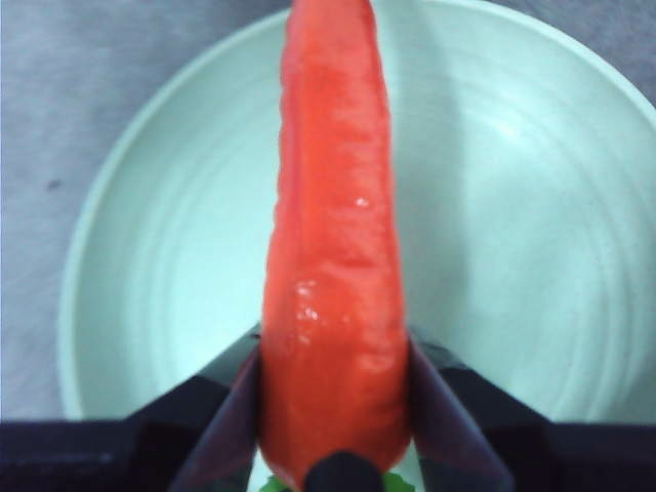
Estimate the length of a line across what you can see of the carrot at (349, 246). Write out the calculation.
Physical size ~ 3.0 cm
Endpoints: (270, 246), (397, 246)
Apparent size = 397 - 270 = 127 px
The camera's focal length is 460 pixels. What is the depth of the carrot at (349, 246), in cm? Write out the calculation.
Distance = focal length * physical size / apparent size = 460 * 3.0 / 127 = 10.9 cm
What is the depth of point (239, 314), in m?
0.171
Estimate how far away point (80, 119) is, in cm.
20.4
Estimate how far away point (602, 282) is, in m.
0.146
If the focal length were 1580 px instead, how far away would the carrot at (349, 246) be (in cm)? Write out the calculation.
Distance = focal length * physical size / apparent size = 1580 * 3.0 / 127 = 37.3 cm
